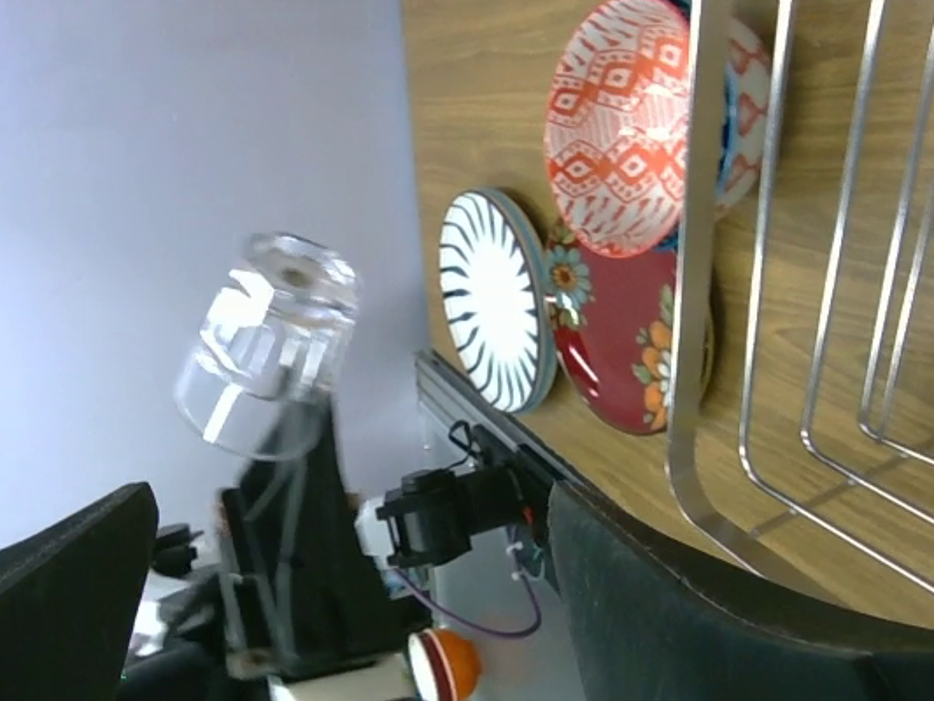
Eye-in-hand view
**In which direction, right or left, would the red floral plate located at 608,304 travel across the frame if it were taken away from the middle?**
right

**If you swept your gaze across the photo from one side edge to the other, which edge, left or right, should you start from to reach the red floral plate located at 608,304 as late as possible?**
left

